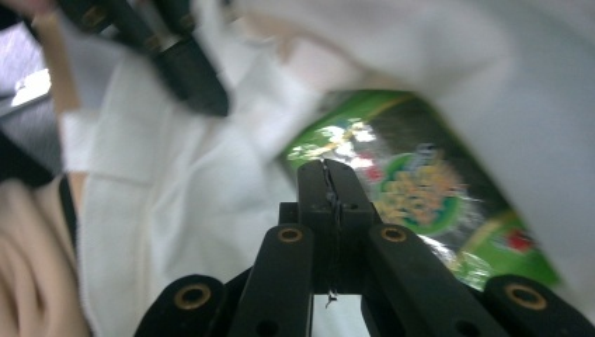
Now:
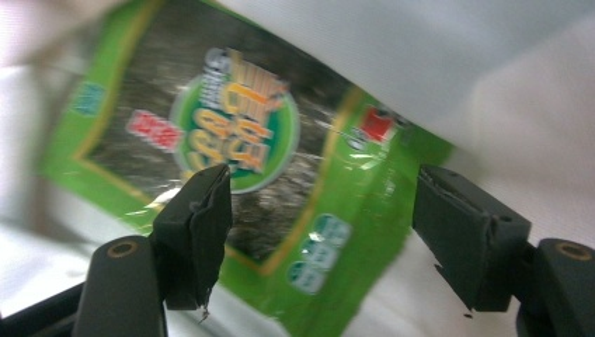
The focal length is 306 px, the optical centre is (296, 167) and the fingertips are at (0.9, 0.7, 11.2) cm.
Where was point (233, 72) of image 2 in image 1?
[433, 161]
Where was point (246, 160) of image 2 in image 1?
[418, 215]
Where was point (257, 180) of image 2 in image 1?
[420, 231]
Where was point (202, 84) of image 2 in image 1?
[409, 158]
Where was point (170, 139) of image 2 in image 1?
[373, 177]
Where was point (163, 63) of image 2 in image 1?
[390, 134]
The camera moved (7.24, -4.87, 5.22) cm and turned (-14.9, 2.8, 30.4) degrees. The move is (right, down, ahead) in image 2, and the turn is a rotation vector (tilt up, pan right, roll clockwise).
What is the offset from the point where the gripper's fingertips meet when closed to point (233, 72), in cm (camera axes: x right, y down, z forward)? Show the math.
Match in image 1: (433, 161)
Lens distortion: small
Corrected for the turn = (433, 161) rotated by (14.9, -2.8, -30.4) degrees = (381, 14)
Shift in x = 381 - 233 = 148 px
Pixels from centre = 381 - 296 = 85 px
Depth = (focal length · move right - pixels from centre · move ahead) / shift = (306 · 7.24 - 85 · 5.22) / 148 = (2215.44 - 443.7) / 148 = 1771.74 / 148 = 12.0 cm
Right of the camera = (x - centre x) · depth / focal length = (233 - 296) · 12.0 / 306 = -2.5 cm
Down from the camera = (y - centre y) · depth / focal length = (72 - 167) · 12.0 / 306 = -3.7 cm
Offset = (right, down, depth) - fingertips = (-2.5, -3.7, 12.0) - (0.9, 0.7, 11.2) = (-3.4, -4.4, 0.8) cm
If I closed now, would that point be between the fingertips? no
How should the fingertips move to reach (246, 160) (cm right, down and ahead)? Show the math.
Match in image 1: (418, 215)
Lens distortion: small
Corrected for the turn = (418, 215) rotated by (14.9, -2.8, -30.4) degrees = (390, 74)
Shift in x = 390 - 246 = 144 px
Pixels from centre = 390 - 296 = 94 px
Depth = (focal length · move right - pixels from centre · move ahead) / shift = (306 · 7.24 - 94 · 5.22) / 144 = (2215.44 - 490.68) / 144 = 1724.76 / 144 = 12.0 cm
Right of the camera = (x - centre x) · depth / focal length = (246 - 296) · 12.0 / 306 = -2.0 cm
Down from the camera = (y - centre y) · depth / focal length = (160 - 167) · 12.0 / 306 = -0.3 cm
Offset = (right, down, depth) - fingertips = (-2.0, -0.3, 12.0) - (0.9, 0.7, 11.2) = (-2.9, -1.0, 0.8) cm
If I closed now, would that point be between the fingertips? maybe
